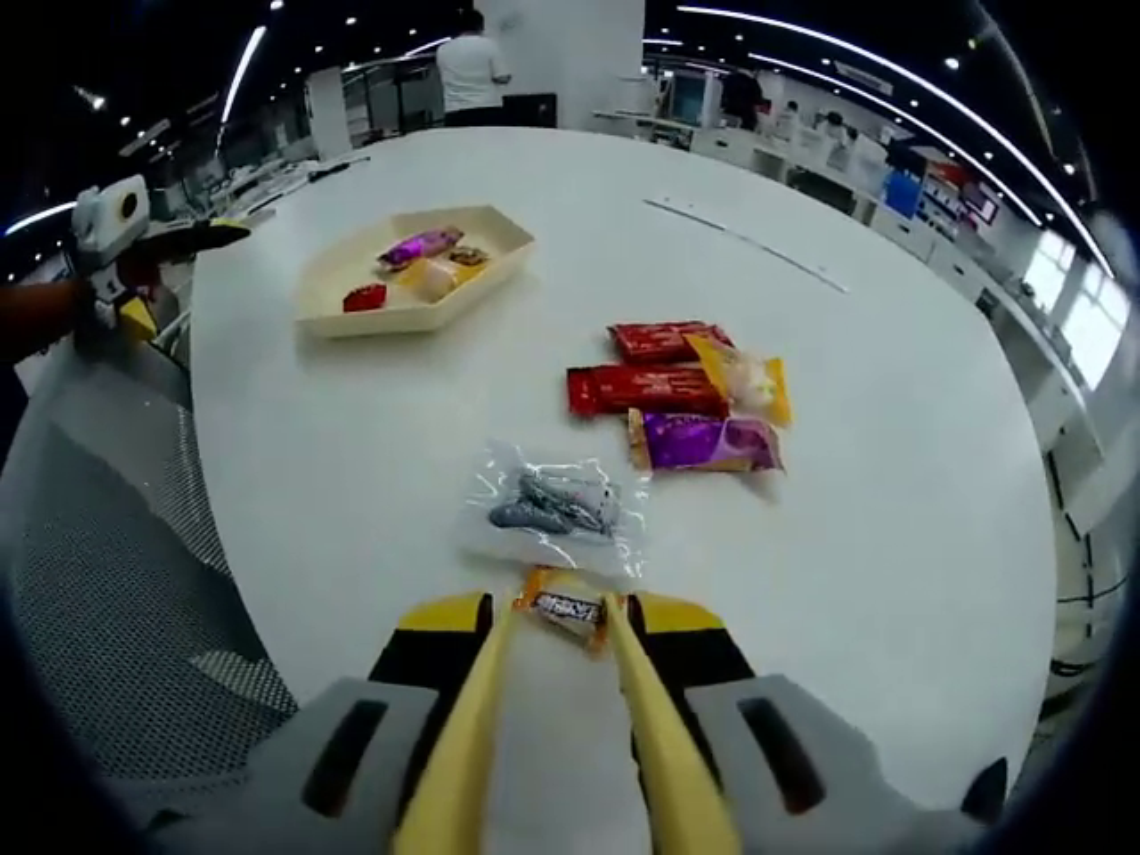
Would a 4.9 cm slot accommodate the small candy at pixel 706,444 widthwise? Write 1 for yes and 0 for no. 1
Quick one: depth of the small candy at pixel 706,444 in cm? 17.5 cm
